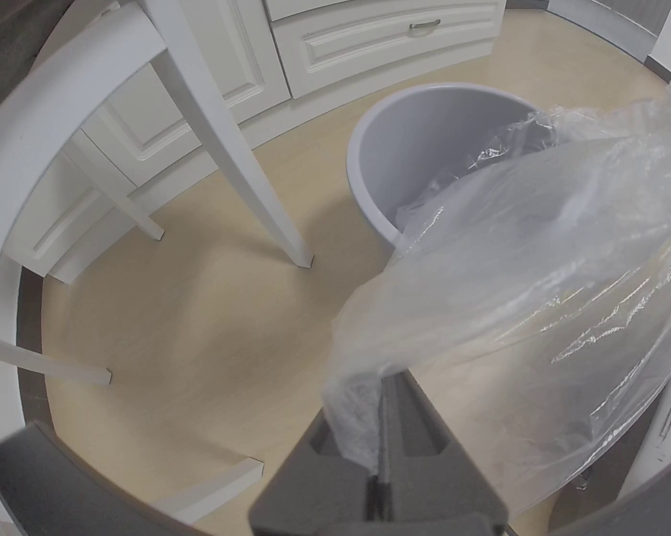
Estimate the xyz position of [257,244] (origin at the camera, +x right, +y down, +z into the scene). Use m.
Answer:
(-0.142, -0.041, 0.450)

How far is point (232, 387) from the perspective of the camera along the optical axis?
0.365 metres

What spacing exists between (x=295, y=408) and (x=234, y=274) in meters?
0.242

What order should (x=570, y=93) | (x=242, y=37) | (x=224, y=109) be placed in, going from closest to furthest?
1. (x=224, y=109)
2. (x=242, y=37)
3. (x=570, y=93)

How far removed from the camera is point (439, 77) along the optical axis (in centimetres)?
57.4

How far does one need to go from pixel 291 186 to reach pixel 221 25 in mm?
336

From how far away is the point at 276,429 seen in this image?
33.3 centimetres

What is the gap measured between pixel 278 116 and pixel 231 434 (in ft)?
2.074

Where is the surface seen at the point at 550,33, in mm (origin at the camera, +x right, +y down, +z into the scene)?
(1201, -1335, 685)

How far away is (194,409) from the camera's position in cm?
36.2

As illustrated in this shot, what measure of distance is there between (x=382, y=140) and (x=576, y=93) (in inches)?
37.18

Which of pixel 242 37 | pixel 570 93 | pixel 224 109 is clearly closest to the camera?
pixel 224 109

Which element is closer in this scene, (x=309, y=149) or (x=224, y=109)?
(x=224, y=109)

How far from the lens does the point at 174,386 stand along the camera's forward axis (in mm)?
381

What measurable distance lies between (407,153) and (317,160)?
299 millimetres

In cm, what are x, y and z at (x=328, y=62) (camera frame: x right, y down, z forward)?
(-3.1, -45.5, 44.4)

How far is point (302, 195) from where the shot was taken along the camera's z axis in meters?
0.480

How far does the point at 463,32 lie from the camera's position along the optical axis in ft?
1.572

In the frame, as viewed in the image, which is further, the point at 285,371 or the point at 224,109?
the point at 285,371

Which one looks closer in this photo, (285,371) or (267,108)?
(285,371)

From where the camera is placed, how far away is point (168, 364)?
397 millimetres

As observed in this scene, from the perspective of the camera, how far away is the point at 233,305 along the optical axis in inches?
16.30

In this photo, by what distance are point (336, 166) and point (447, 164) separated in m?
0.267
